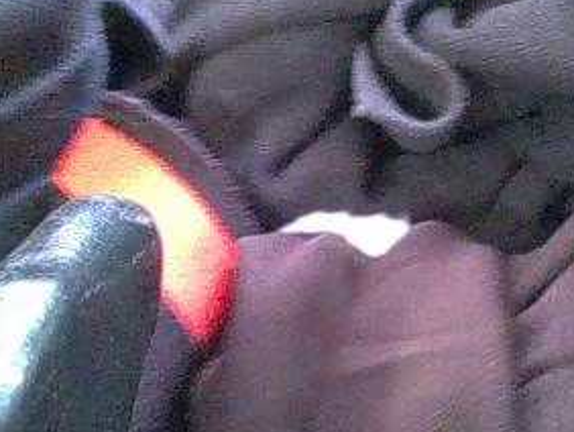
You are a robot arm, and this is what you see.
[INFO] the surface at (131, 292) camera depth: 0.088 metres
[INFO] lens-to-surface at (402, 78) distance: 0.149 metres
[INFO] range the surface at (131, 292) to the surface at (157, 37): 0.094 metres
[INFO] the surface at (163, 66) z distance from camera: 0.171 metres
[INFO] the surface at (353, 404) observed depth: 0.111 metres
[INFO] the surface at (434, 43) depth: 0.144 metres
